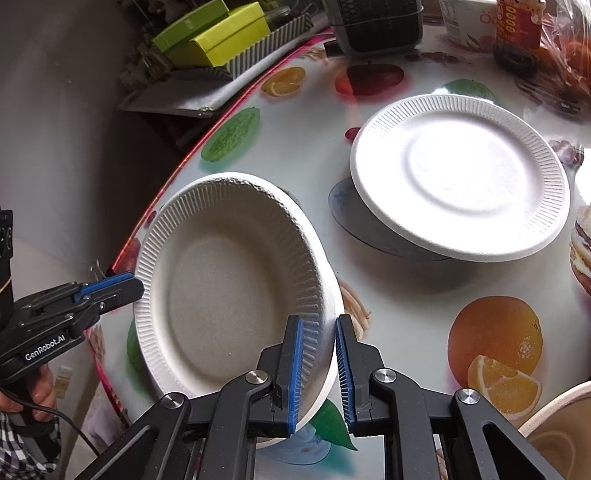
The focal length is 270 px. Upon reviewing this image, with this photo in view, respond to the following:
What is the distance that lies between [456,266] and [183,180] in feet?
0.985

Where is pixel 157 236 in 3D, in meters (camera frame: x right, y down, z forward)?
(-0.104, -0.004, 0.186)

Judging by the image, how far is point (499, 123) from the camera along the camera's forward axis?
0.175 meters

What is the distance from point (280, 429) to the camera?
0.063 meters

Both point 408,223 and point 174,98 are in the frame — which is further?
point 174,98

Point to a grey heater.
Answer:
(373, 5)

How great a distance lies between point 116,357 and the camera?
232 mm

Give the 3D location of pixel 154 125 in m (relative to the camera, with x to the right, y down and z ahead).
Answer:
(-0.569, -0.461, 0.920)

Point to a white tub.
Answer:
[466, 14]

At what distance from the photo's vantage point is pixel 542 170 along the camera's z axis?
0.144 metres

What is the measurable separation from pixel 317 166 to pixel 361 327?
0.142 meters

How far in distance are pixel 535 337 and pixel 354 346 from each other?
0.412 feet

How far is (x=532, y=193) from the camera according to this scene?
0.145m

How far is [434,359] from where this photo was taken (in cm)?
13.2

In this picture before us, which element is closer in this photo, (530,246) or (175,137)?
(530,246)

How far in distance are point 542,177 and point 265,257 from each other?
0.216 m

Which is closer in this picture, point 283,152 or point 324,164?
point 324,164

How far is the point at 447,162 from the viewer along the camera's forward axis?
18.6 centimetres

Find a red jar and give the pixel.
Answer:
(519,19)

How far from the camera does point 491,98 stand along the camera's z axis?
19.7 cm
